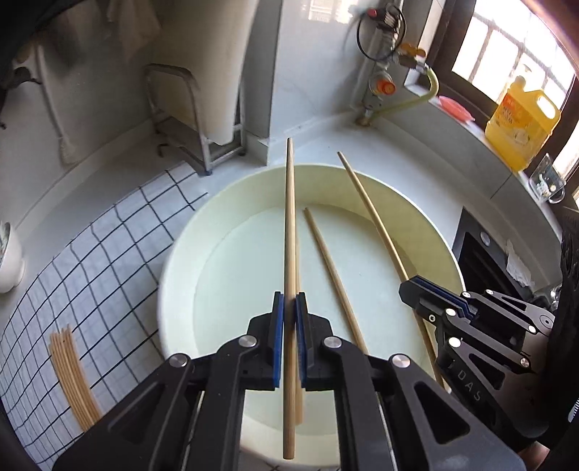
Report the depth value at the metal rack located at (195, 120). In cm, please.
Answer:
23.5 cm
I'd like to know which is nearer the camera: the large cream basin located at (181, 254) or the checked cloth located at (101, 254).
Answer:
The large cream basin
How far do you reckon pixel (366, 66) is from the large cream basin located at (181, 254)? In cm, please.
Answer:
49.8 cm
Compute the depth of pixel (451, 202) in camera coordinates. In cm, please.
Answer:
37.2 cm
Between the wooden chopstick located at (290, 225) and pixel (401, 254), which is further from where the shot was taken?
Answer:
Pixel (401, 254)
